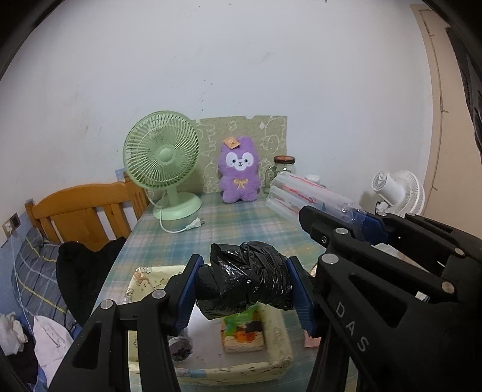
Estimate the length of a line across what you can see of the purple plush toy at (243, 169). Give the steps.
Real span ≈ 13.0 cm
Edges: (219, 171), (258, 168)
Apparent span = √((258 − 219)² + (171 − 168)²) = 39 px
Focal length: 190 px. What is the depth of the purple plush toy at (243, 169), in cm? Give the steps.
Depth = focal length × real span / apparent span = 190 × 13.0 / 39 = 63.3 cm
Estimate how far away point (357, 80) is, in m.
0.54
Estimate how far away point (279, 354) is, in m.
0.15
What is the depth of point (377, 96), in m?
0.57
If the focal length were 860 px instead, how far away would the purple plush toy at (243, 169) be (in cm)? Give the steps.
Depth = focal length × real span / apparent span = 860 × 13.0 / 39 = 286.7 cm
